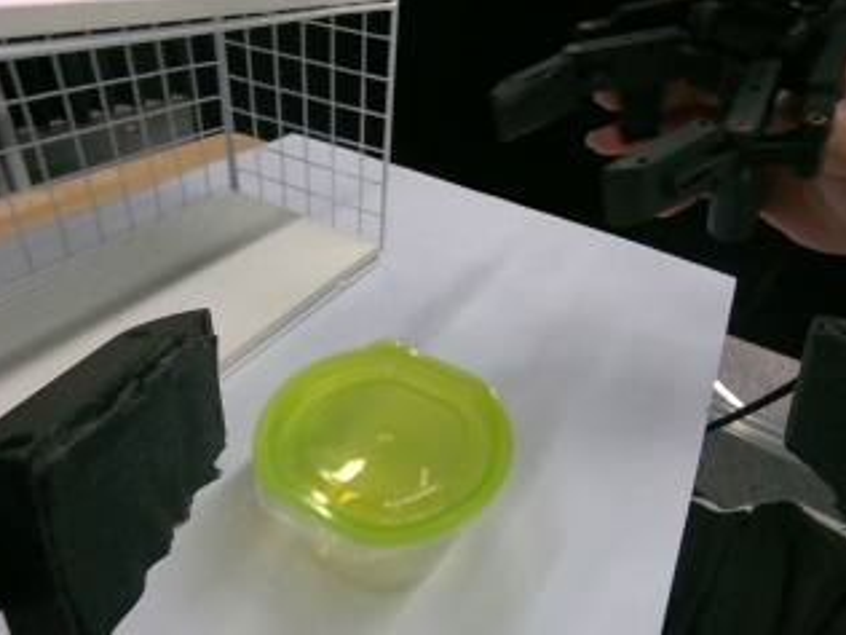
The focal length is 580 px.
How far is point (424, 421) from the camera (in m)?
0.258
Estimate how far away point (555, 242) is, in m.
0.538
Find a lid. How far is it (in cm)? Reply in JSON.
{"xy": [384, 432], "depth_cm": 25.0}
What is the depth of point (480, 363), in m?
0.384
